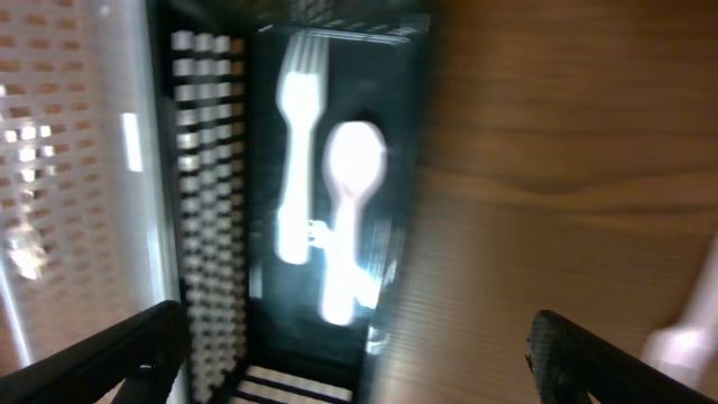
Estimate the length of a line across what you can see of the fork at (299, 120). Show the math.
Physical size ≈ 16.1 cm
Edge pixels: (292, 263), (304, 32)
Apparent size = √((304 - 292)² + (263 - 32)²) = 231 px
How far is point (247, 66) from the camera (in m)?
0.23
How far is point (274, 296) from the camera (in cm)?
29.3
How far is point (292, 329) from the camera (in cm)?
30.1
